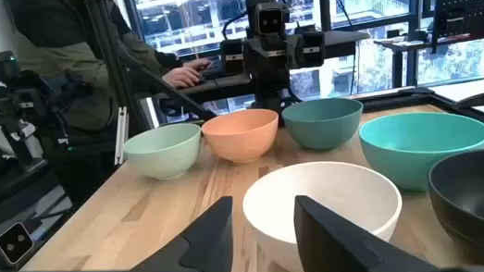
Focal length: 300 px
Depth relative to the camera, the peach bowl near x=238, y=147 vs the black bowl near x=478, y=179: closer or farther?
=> Farther.
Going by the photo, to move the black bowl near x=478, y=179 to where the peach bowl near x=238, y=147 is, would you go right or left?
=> Left.
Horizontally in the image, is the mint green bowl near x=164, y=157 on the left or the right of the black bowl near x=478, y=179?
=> Left.
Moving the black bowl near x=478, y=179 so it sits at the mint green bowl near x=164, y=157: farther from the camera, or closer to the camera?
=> Farther.
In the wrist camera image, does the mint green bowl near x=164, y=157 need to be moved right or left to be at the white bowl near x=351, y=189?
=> Right.
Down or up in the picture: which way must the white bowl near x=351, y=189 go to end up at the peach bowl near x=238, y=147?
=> Up.
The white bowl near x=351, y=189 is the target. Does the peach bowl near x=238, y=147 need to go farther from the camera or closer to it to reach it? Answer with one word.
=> Closer.
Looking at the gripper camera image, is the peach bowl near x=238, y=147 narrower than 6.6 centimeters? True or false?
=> False.
